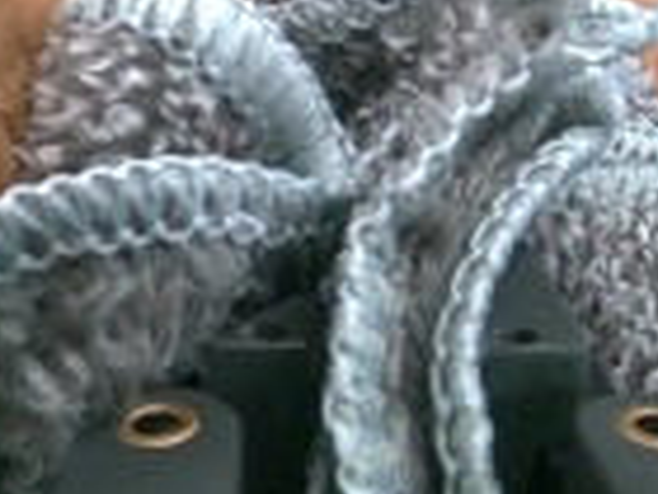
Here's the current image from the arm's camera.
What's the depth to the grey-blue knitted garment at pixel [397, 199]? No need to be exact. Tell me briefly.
It's roughly 4 inches from the lens.
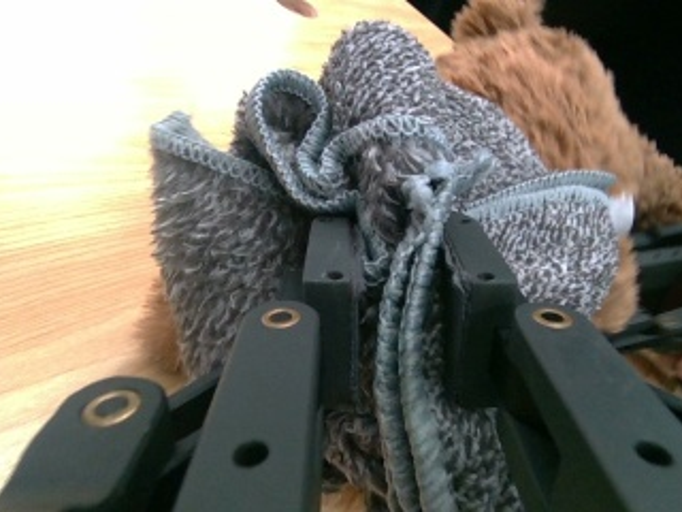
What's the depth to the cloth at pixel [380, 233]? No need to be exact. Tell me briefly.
It's roughly 4 inches from the lens.
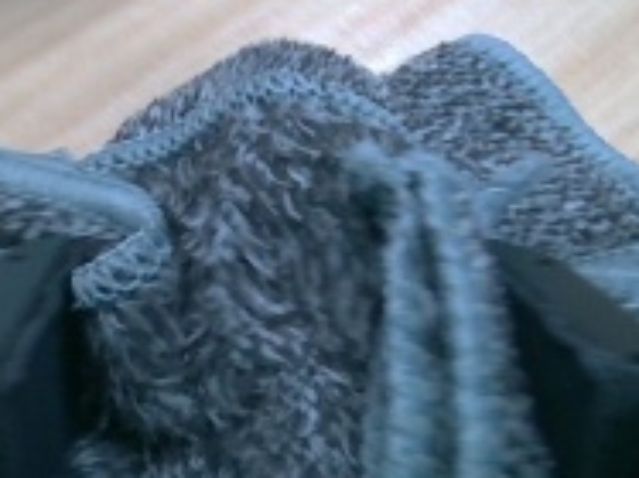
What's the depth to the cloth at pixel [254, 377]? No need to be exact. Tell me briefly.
It's roughly 4 inches from the lens.
